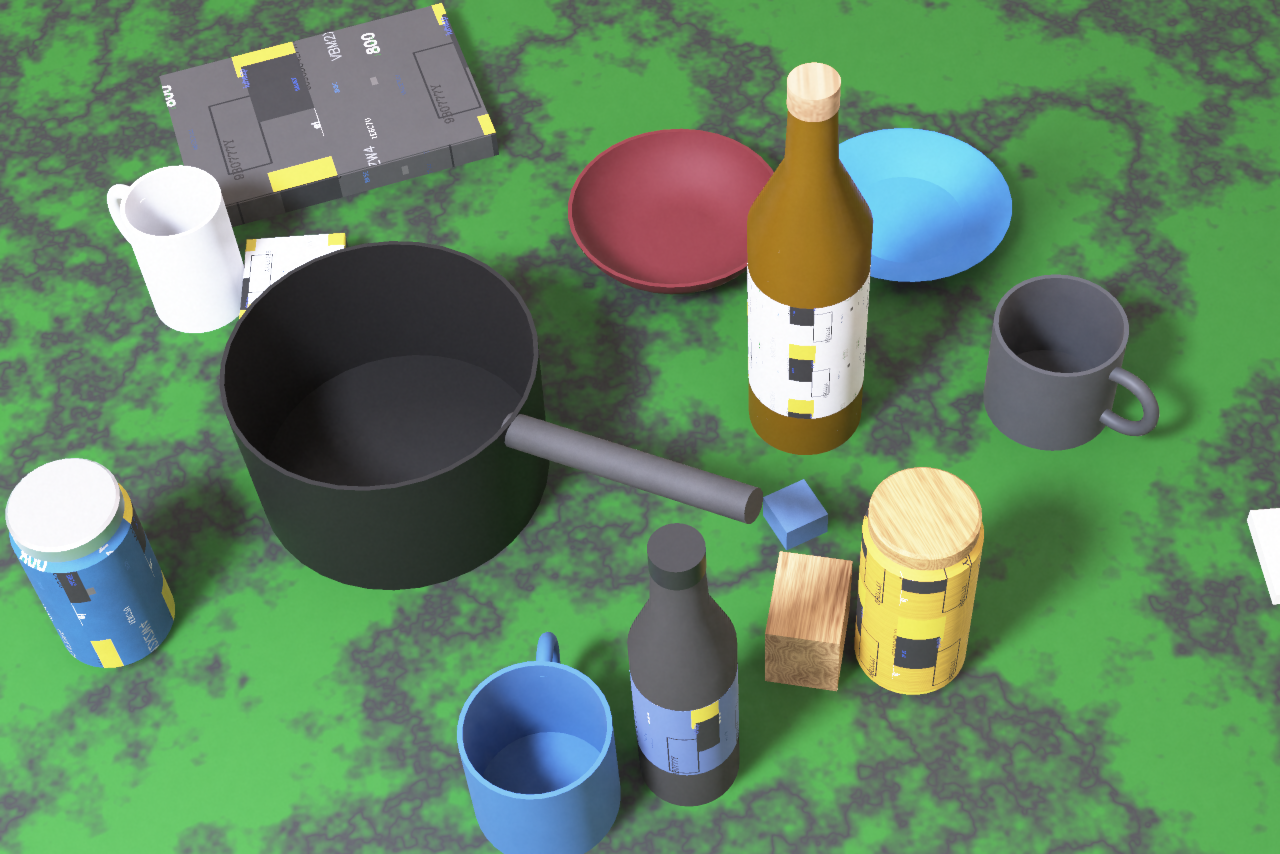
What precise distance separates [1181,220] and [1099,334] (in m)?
0.164

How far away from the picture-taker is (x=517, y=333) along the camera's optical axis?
4.315ft

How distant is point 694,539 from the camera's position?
3.360 ft

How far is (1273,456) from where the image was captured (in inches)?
51.93

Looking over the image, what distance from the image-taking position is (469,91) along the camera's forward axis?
153.1cm

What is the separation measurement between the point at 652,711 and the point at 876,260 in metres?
0.452

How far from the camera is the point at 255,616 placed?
1283 millimetres

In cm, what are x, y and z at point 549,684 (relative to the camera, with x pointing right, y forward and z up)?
(-5.3, 117.1, -15.0)

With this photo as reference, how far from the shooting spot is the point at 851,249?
3.908 ft

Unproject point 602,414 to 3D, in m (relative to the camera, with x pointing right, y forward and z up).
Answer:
(-0.025, 1.367, 0.009)

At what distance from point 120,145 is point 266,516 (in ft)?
1.256

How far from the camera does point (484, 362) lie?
1384 mm

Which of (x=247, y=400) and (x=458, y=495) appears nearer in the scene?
(x=458, y=495)

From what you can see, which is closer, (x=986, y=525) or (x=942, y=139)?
(x=986, y=525)

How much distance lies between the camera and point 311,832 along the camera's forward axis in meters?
1.190

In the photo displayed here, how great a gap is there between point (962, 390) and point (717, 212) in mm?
234

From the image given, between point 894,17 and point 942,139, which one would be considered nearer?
point 942,139
